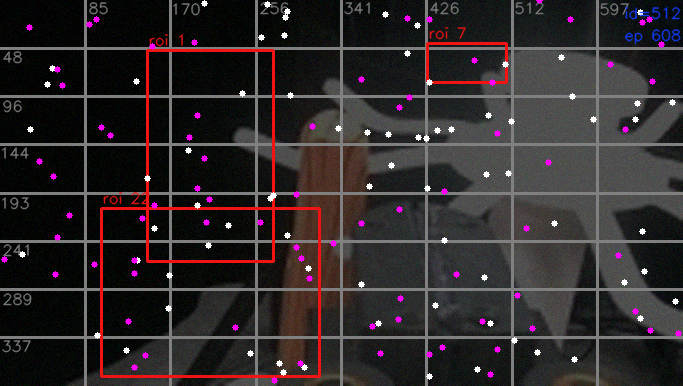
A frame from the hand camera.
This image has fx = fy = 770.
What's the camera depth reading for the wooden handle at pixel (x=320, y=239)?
0.4 feet
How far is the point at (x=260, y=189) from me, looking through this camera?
5.9 feet
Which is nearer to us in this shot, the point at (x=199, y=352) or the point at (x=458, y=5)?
the point at (x=458, y=5)
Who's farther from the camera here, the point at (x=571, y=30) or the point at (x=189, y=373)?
the point at (x=571, y=30)
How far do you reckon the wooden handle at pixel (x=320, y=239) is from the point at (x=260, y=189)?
5.5 feet
